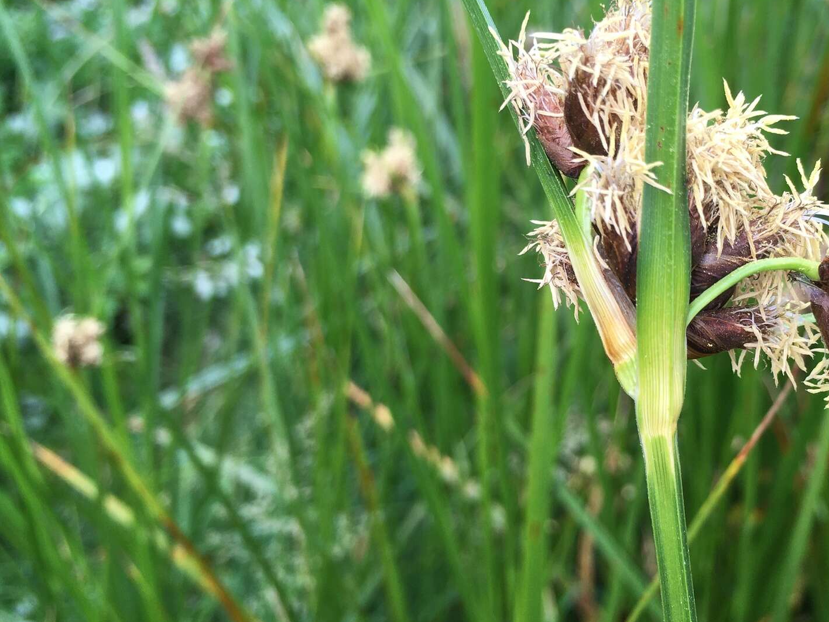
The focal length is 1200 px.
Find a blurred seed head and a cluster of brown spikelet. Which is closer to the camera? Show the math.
Blurred seed head: at (199, 80), depth ≈ 33.4 cm
Cluster of brown spikelet: at (736, 222), depth ≈ 12.8 cm
Compare the depths: 12.8 < 33.4
Closer to the camera: cluster of brown spikelet
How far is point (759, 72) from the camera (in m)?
0.308
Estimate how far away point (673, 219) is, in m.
0.119
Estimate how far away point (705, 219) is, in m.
0.130
